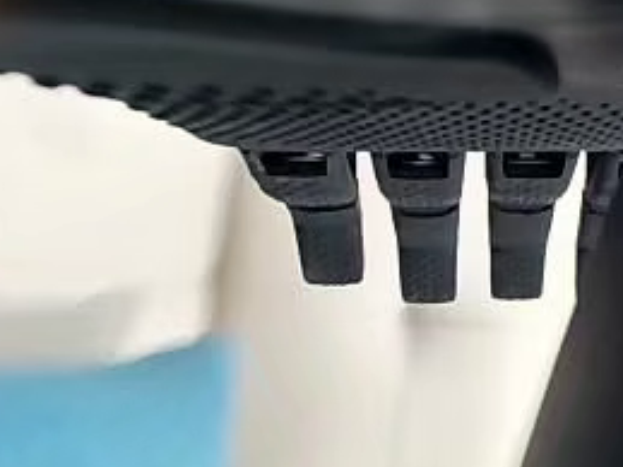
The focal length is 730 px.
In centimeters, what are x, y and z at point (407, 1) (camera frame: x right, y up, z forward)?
(0.8, 1.9, 5.9)

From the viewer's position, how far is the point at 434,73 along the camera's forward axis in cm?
7.0

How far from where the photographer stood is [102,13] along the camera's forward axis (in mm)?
66

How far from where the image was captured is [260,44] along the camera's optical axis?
6.8cm

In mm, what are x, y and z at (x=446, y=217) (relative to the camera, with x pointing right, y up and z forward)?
(28, 3, 152)

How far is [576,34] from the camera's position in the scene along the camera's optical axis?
60 millimetres

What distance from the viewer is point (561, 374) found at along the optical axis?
72 millimetres

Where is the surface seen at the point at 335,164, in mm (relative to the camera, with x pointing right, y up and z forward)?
(4, 12, 126)

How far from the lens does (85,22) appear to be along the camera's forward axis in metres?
0.068

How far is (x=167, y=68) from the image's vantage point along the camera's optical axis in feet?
0.246

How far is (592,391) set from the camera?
0.066m

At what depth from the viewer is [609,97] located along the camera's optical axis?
0.247ft
